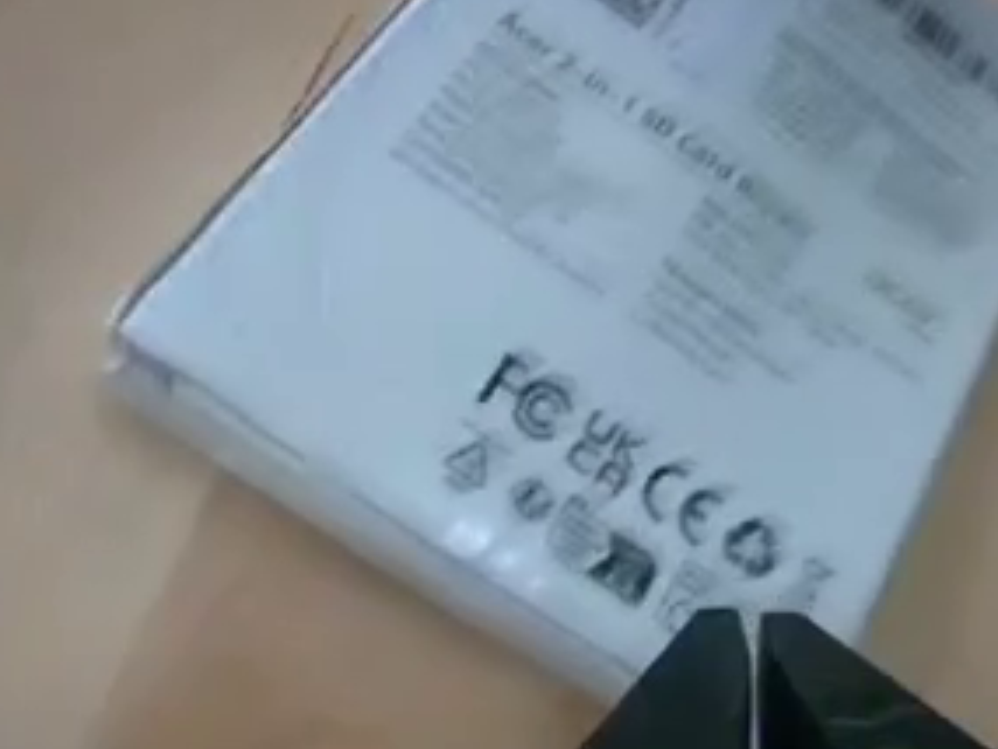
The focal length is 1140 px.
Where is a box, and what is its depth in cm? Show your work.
Pixel: (576, 313)
Edge pixels: (357, 58), (943, 449)
Span in the image = √((943 − 357)² + (449 − 58)²) = 704 px
Actual span ≈ 8.7 cm
Distance from the camera = focal length × actual span / span in the image = 1140 × 8.7 / 704 = 14.1 cm
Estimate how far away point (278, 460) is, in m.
0.119
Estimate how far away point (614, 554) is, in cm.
12.7
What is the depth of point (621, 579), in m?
0.127
